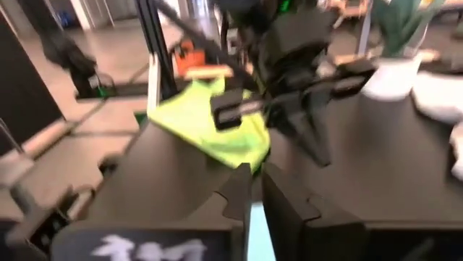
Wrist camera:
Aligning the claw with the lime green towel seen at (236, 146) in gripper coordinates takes 0.4 centimetres left and 9.6 centimetres down.
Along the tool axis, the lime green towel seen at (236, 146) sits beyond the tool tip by 24.5 centimetres.
